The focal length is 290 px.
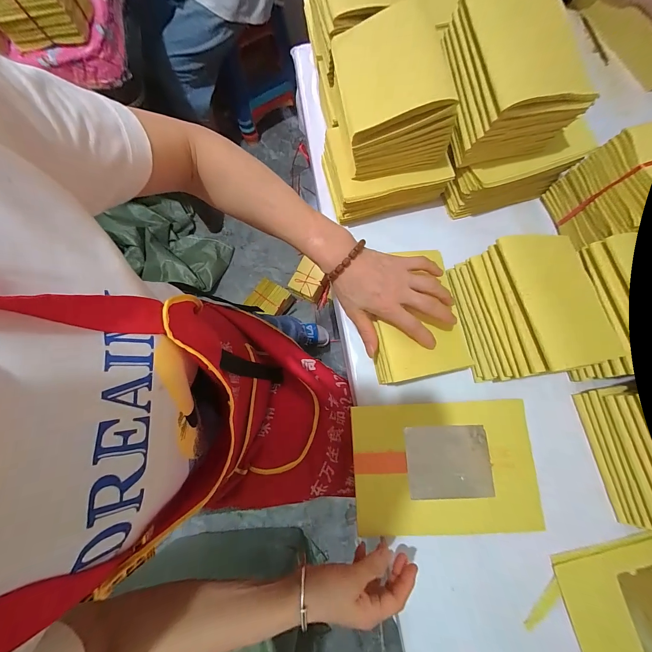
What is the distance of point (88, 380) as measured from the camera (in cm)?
16.6

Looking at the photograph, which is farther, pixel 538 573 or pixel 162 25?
pixel 162 25

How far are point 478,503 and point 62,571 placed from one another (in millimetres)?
405

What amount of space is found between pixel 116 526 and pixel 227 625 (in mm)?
199

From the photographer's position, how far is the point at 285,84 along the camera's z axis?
1420 millimetres

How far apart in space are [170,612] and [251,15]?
155.4 centimetres

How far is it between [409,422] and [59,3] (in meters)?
1.029

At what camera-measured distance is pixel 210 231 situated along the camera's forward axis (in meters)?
1.449

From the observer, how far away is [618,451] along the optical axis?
363mm

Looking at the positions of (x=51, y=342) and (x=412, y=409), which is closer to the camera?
(x=51, y=342)

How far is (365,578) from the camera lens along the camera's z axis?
0.943 ft

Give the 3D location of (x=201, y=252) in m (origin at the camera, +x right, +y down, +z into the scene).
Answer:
(-0.588, -0.344, 1.345)

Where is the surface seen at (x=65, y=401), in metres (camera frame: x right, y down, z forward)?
(-0.143, 0.041, 0.157)

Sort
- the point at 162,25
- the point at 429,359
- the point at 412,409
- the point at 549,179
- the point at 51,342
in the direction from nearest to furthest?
1. the point at 51,342
2. the point at 429,359
3. the point at 412,409
4. the point at 549,179
5. the point at 162,25

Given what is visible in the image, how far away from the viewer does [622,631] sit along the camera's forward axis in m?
0.341

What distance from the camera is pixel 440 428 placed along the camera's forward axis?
379mm

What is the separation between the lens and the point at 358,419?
387mm

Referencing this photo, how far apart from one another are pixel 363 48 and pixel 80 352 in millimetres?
477

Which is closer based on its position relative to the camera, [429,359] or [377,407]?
[429,359]

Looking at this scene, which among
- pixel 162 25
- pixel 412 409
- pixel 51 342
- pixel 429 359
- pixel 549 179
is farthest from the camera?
pixel 162 25

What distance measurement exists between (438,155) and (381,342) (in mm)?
261

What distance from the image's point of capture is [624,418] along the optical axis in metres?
0.352

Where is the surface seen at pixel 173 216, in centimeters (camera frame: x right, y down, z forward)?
(-72.4, -52.0, 135.9)
